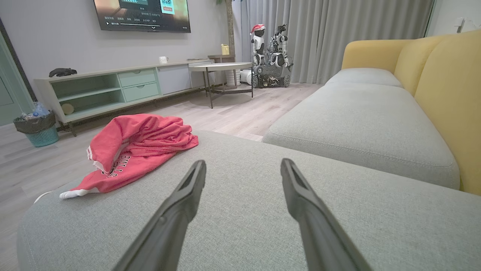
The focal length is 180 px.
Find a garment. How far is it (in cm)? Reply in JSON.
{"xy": [141, 138], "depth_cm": 41.8}
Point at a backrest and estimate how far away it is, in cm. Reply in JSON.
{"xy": [446, 111], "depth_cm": 64.2}
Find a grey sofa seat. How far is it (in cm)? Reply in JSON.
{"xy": [408, 219], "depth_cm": 24.4}
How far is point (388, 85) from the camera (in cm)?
132.7
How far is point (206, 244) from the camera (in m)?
0.23
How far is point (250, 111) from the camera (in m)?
2.04
